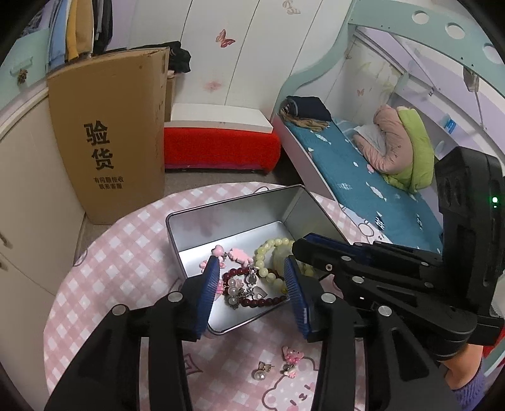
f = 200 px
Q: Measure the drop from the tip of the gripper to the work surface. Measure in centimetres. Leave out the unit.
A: 6.9
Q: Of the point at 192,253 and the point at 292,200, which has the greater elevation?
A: point at 292,200
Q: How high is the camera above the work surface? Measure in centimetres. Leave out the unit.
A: 18.7
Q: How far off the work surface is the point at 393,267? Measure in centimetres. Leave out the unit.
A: 9.9
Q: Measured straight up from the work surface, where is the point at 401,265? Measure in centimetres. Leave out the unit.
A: 10.6
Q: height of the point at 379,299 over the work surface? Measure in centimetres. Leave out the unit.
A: 12.2
